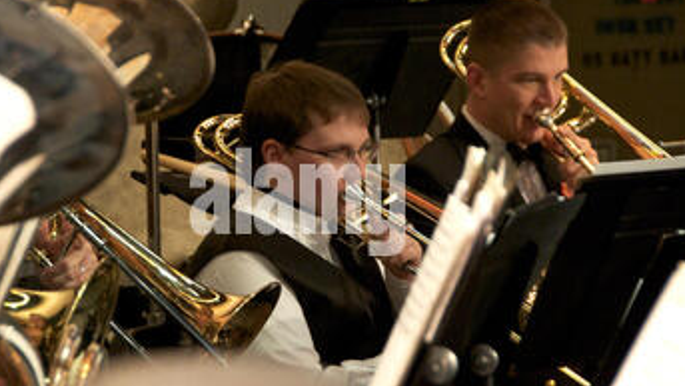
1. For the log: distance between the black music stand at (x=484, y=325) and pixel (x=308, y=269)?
About 0.60 m.
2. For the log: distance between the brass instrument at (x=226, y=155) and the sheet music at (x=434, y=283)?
About 1.32 m.
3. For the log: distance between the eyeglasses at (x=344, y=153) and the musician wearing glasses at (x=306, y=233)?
About 0.14 m.
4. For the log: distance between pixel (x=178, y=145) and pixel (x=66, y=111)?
About 2.37 m.
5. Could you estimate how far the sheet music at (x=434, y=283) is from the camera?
About 2.33 m.
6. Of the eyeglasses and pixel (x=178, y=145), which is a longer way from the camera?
Pixel (x=178, y=145).
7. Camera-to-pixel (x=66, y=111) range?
About 2.19 m.
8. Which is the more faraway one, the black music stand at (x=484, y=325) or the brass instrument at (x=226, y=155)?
The brass instrument.
